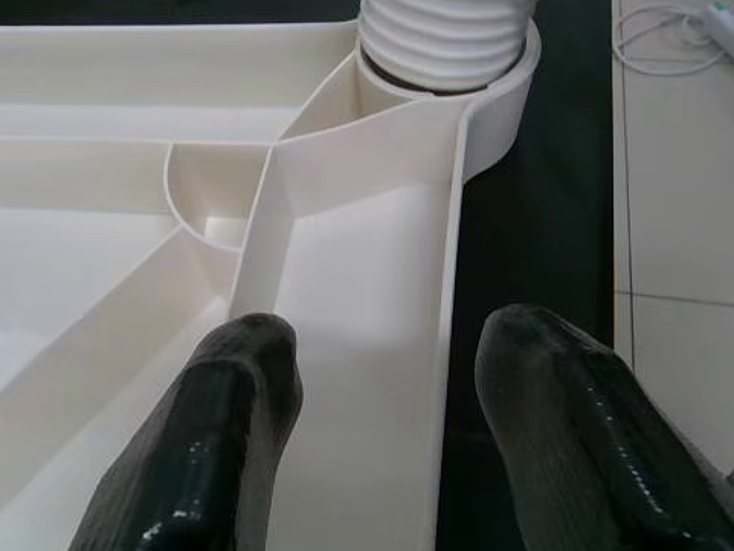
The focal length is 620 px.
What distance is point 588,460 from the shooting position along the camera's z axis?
66mm

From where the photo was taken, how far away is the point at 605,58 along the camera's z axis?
0.281 metres

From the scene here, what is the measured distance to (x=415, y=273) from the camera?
200mm

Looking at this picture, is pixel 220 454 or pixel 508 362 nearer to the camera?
pixel 220 454

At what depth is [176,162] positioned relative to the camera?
0.204 metres

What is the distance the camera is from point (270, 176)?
0.202m

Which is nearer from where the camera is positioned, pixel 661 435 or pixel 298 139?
pixel 661 435

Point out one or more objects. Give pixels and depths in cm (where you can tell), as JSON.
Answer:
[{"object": "leg", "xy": [458, 3], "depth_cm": 20.1}, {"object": "rim wall", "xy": [435, 386]}]

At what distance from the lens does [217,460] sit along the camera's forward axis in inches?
2.41

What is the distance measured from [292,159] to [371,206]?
0.033 metres

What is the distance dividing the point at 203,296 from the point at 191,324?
0.034ft

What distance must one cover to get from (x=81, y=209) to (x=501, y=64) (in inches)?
6.23

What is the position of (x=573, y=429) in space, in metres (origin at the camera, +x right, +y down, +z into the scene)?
(0.023, 0.017, 0.069)

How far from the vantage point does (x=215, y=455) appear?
0.202ft

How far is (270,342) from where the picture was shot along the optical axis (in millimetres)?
87

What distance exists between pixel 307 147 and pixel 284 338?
12.4 cm

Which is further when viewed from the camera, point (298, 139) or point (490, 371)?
point (298, 139)

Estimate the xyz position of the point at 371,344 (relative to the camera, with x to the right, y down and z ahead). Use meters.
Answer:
(0.001, 0.020, 0.183)
